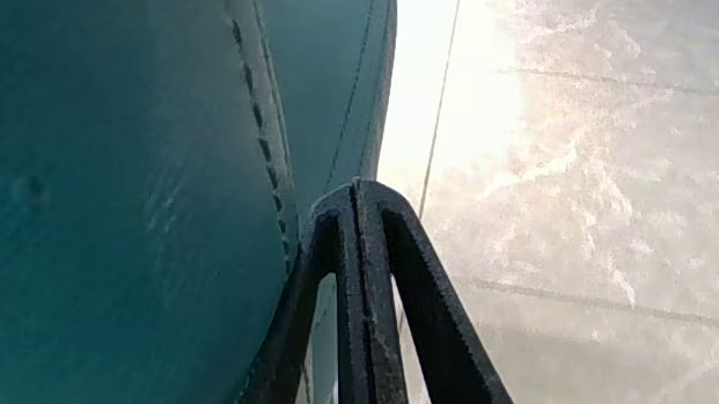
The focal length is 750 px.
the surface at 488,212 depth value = 1.17 meters
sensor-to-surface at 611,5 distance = 1.75 meters
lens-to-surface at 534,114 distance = 1.39 meters
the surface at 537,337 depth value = 0.97 meters
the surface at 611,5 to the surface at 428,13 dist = 0.41 meters
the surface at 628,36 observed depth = 1.63 meters
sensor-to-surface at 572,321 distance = 1.00 meters
